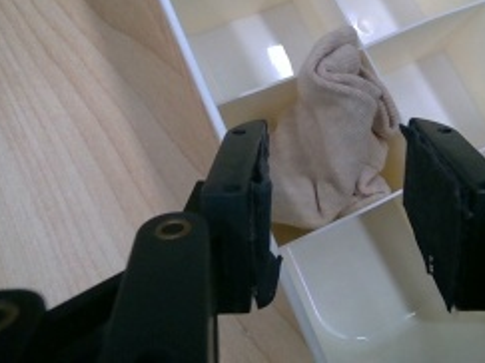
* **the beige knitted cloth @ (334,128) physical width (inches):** 1.7
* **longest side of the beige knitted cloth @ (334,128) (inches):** 3.0
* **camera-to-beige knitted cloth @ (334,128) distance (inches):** 6.1
